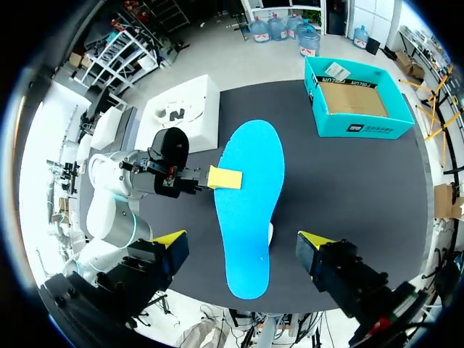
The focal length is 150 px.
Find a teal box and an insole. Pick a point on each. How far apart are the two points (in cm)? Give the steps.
Teal box: at (332, 125), depth ≈ 39.9 cm
Insole: at (254, 152), depth ≈ 19.7 cm
Gap across the image ≈ 29.9 cm
Depth gap = 39.9 − 19.7 = 20.2 cm
Distance = √(gap across the image² + depth gap²) = √(29.9² + 20.2²) = 36.1 cm
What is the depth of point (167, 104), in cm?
60.3
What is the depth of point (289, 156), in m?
0.51
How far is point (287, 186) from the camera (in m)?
0.50
